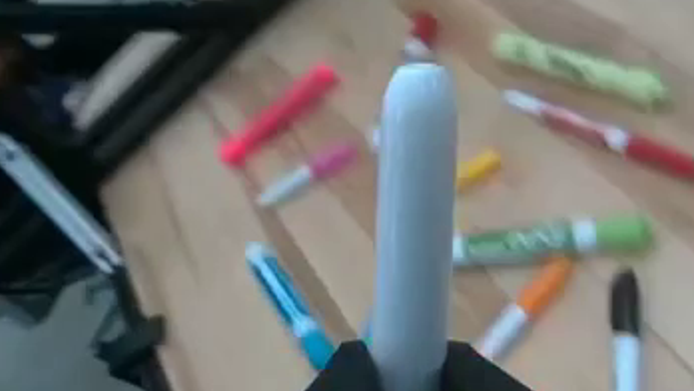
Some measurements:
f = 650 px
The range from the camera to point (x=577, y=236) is 14.0 inches.
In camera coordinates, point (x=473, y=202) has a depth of 16.4 inches.
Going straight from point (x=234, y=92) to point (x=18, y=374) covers 69.6 inches.
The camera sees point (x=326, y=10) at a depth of 23.4 inches.
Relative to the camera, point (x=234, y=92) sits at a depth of 23.9 inches.
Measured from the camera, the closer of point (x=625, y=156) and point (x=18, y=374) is point (x=625, y=156).
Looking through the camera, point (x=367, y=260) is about 17.2 inches away.
